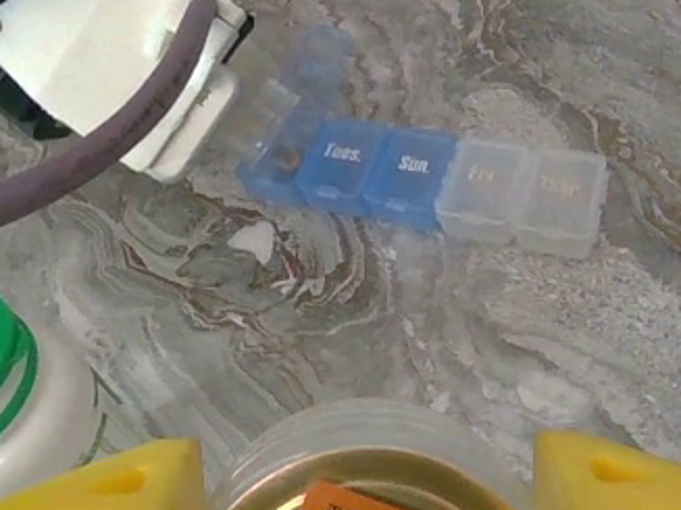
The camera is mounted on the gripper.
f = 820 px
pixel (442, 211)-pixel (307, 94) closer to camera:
pixel (442, 211)
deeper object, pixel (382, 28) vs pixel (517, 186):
pixel (382, 28)
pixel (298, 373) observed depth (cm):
30
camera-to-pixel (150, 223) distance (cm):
35
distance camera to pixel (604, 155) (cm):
33
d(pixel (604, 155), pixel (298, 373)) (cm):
15
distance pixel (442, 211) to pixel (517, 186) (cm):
3
